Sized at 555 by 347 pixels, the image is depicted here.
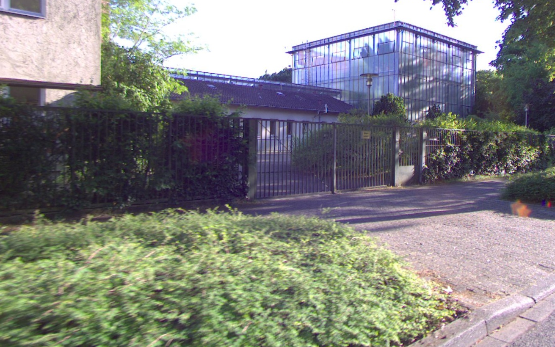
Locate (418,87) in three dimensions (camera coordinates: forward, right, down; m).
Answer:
(39.65, 13.55, -7.99)

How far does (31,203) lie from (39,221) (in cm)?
44

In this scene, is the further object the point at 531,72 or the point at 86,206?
the point at 531,72

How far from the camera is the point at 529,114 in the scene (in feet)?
94.9

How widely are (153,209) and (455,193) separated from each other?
739cm

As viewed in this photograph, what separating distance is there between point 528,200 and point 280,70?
64624mm

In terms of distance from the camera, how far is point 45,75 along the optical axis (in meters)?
11.0

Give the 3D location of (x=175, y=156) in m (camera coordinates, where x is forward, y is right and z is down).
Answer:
(8.38, -2.02, -0.32)

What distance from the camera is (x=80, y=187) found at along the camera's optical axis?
6708 mm

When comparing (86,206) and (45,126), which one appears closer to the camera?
(45,126)

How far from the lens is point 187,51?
14.8 metres

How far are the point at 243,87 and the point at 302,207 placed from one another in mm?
26964

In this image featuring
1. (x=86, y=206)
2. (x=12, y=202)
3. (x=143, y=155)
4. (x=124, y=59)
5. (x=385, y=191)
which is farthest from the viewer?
(x=124, y=59)

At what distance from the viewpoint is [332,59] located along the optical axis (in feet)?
144

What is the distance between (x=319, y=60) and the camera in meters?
45.1

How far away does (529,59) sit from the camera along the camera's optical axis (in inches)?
1496

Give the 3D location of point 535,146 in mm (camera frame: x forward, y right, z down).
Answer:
(17774, 11142, -1135)

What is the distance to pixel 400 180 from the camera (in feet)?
39.0

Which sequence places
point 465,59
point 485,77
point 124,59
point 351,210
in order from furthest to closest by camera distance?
point 485,77, point 465,59, point 124,59, point 351,210

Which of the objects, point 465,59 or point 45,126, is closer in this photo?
point 45,126

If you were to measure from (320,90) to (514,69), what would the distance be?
1699cm

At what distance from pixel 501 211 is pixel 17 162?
334 inches

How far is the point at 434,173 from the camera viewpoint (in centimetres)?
1291
